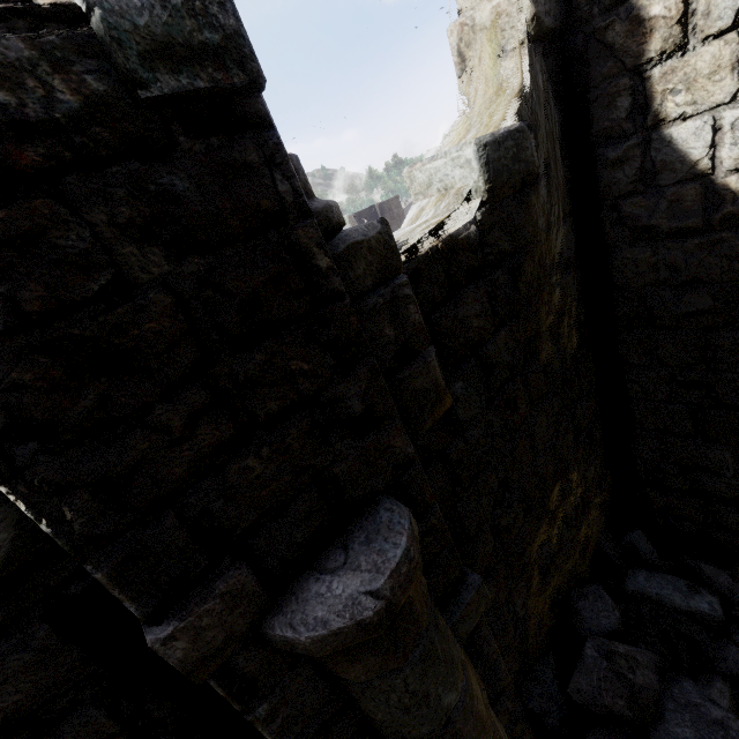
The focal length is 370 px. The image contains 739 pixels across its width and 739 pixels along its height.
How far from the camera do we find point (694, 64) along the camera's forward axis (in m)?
2.77

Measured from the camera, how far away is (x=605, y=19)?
296 centimetres

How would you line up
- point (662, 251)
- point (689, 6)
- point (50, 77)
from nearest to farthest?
point (50, 77) → point (689, 6) → point (662, 251)

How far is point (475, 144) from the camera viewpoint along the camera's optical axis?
255 cm

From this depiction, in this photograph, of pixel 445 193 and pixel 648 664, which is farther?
pixel 648 664

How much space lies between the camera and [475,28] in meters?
3.10

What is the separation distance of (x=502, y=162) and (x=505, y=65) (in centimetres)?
105

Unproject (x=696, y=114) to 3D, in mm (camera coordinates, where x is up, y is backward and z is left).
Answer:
(1997, -2898, -2568)

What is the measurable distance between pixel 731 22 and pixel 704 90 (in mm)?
379

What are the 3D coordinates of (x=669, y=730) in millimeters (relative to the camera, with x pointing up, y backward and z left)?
(-3269, -3348, -2715)

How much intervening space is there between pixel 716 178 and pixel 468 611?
3857 millimetres

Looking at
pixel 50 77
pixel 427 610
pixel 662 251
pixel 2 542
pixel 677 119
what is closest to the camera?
pixel 50 77

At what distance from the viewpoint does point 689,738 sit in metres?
3.26

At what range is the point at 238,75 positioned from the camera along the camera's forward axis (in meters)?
1.24

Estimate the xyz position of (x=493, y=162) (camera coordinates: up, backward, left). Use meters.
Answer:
(1.47, -2.63, -0.88)

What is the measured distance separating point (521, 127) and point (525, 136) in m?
0.08

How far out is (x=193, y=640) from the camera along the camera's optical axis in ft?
4.32

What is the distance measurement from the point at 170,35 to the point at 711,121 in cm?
381

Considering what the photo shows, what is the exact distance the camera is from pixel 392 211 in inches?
2147

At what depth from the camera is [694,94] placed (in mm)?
2850

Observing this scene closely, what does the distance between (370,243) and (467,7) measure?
292 centimetres

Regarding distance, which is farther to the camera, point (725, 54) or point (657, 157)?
point (657, 157)

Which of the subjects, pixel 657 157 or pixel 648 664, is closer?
pixel 657 157
